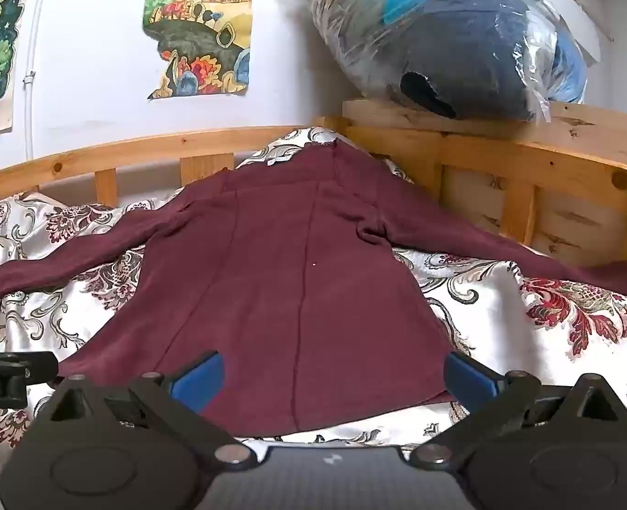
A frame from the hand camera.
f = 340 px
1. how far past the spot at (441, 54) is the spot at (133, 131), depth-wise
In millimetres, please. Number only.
280
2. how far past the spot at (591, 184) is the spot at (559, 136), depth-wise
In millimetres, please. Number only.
53
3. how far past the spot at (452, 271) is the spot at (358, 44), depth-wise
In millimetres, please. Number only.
206
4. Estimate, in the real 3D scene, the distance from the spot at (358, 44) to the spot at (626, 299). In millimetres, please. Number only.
580
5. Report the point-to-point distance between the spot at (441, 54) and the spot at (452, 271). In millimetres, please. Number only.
296
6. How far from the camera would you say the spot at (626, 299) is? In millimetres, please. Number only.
205
